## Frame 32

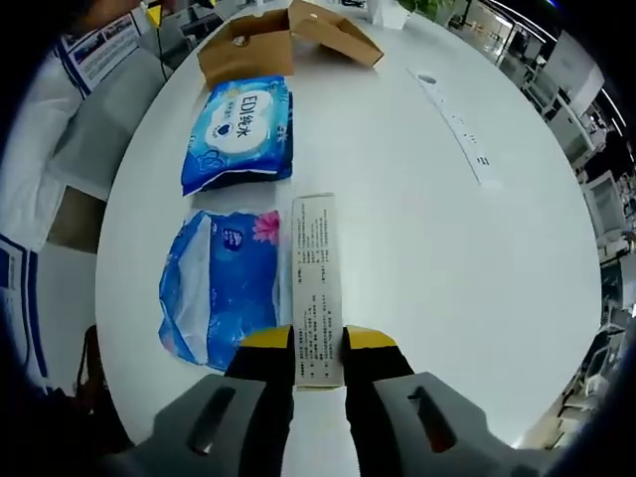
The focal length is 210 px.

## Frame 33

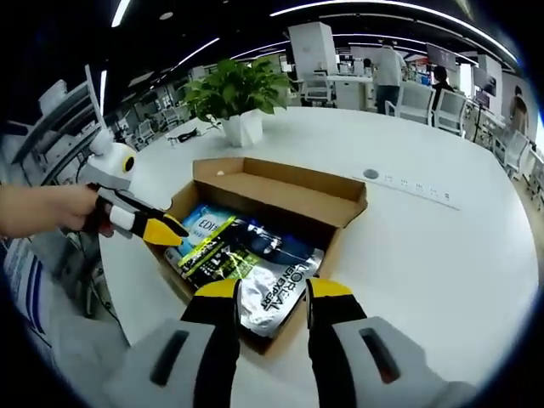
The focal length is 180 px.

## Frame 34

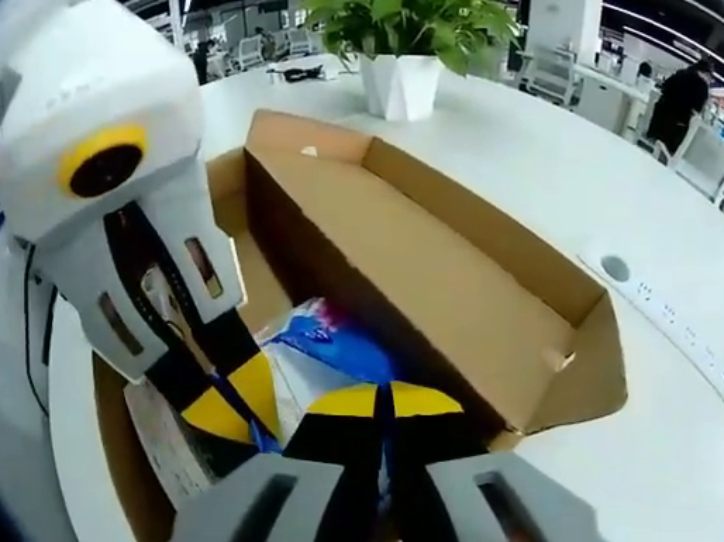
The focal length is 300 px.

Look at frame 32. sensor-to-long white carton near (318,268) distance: 0.116 meters.
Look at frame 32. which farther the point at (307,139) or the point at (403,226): The point at (307,139).
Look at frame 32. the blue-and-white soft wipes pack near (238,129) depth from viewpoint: 0.189 meters.
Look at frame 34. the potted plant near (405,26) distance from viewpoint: 0.337 meters.
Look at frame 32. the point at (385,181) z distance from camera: 0.209 meters.
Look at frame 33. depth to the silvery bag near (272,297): 0.166 meters.
